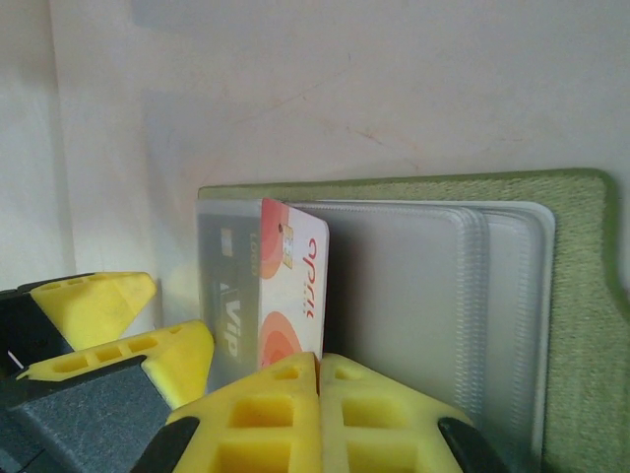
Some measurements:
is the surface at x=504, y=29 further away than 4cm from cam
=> Yep
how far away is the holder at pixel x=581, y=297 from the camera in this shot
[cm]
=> 6.4cm
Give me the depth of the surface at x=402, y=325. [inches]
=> 3.5in
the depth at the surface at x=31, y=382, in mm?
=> 121mm
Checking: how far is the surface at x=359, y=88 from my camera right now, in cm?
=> 9.9cm
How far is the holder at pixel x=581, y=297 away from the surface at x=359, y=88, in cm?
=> 6.8cm
